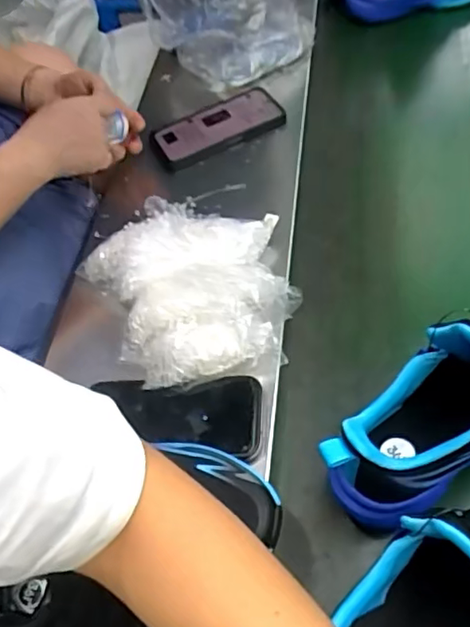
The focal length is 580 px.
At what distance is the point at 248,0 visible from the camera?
0.779 meters

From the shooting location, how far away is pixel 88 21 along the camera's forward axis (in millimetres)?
1122

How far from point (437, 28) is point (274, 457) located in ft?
2.417

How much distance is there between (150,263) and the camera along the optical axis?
0.557 metres

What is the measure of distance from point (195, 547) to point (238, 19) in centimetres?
72.2

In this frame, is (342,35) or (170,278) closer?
(170,278)

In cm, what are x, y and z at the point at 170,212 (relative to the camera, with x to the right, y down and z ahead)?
(-6.7, -10.6, 62.2)

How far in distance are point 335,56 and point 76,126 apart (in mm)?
450

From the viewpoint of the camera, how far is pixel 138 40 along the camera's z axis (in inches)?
44.67

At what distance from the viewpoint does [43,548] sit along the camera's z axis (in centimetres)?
24.2

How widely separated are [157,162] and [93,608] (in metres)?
0.547

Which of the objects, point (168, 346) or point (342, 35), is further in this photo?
point (342, 35)

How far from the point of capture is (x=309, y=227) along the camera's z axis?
679 mm

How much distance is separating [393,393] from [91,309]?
404 mm

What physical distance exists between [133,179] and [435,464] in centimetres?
50.8

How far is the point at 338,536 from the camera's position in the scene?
0.448 meters

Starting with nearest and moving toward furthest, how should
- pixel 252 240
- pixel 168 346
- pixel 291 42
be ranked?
1. pixel 168 346
2. pixel 252 240
3. pixel 291 42

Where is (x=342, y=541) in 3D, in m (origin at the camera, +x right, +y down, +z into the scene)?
(0.084, 0.179, 0.446)

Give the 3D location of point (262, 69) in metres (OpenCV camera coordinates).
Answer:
(0.039, -0.340, 0.826)

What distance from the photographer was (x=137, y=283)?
0.541 meters

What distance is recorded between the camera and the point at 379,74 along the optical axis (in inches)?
34.34

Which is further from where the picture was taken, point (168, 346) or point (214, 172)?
point (214, 172)

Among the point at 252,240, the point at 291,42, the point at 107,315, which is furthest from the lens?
the point at 291,42
